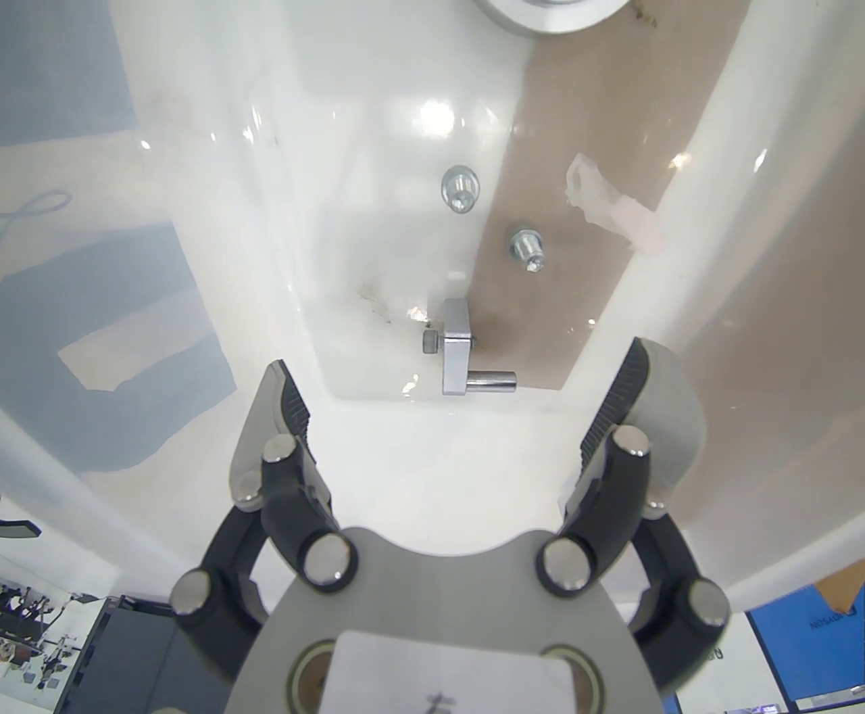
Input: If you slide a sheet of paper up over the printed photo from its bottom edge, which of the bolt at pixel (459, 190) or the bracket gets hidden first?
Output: The bracket
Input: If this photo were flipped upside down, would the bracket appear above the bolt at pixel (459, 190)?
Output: Yes
